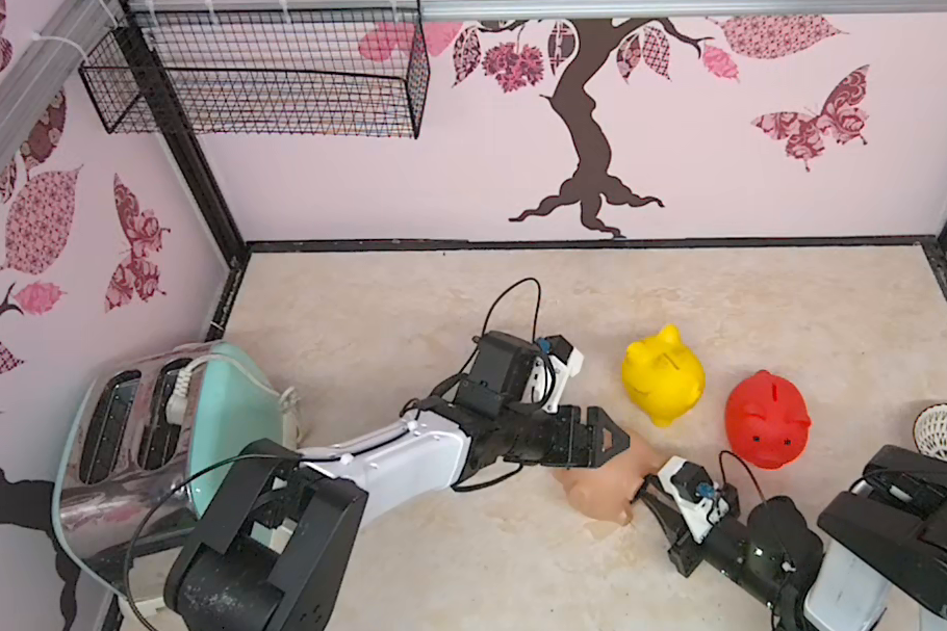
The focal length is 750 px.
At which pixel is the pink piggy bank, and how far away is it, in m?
(607, 490), 0.863 m
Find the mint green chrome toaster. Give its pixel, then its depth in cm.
(148, 437), 79.8 cm
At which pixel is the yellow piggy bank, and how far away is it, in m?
(664, 377), 0.976 m
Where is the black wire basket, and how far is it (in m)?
(145, 75), 0.989 m
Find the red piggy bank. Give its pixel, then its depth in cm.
(766, 419), 91.7 cm
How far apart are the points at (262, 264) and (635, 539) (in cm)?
74.2
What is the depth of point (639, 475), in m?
0.88
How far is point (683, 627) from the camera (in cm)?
85.7
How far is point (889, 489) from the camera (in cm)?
61.2
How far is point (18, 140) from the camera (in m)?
0.73
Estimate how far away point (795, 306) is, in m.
1.16
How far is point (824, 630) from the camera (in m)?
0.70
